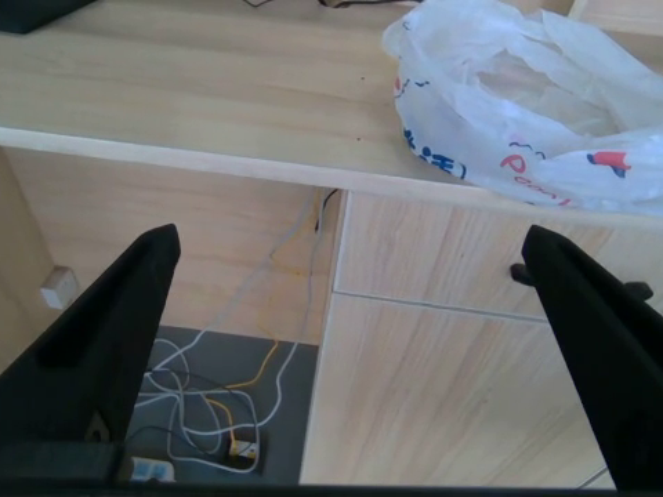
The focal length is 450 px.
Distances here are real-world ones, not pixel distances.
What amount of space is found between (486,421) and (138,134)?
0.57 m

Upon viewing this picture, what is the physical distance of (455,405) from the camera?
0.61 m

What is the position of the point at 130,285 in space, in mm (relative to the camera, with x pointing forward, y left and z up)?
(100, 44, -8)

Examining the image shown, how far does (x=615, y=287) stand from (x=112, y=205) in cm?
112.2

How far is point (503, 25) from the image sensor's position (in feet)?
1.69

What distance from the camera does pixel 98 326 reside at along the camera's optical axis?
9.0cm

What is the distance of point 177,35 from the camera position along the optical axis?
567mm

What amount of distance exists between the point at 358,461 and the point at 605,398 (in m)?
0.75

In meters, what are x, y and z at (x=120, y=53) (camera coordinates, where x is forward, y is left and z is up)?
(0.514, 0.238, 0.222)

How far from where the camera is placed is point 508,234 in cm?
40.6

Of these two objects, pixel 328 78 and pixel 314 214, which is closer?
pixel 328 78

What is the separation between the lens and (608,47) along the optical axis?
1.590ft

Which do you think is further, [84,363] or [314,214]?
[314,214]

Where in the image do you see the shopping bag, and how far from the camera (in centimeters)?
[558, 95], 49.4 centimeters

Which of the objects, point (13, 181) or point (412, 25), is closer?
point (412, 25)

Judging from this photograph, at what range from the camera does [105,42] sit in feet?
1.75

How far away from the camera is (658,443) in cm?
8.1

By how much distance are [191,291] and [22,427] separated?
1.24m
